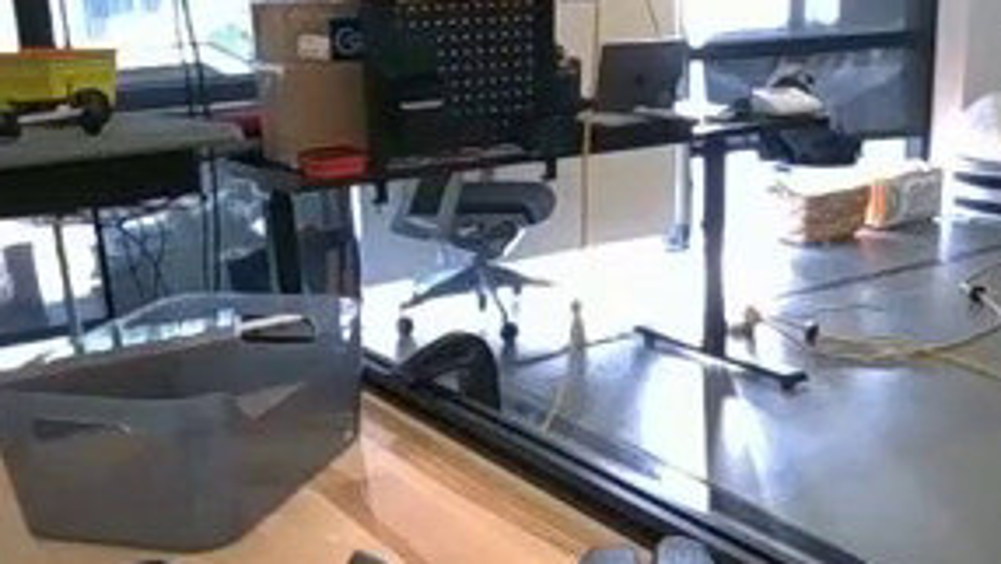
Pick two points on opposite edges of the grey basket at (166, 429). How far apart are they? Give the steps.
True span ≈ 19.6 cm
Edges: (10, 483), (359, 367)
Span in the image = √((359 - 10)² + (483 - 367)²) = 368 px
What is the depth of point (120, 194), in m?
1.054
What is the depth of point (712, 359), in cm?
361.1
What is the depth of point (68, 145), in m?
1.038
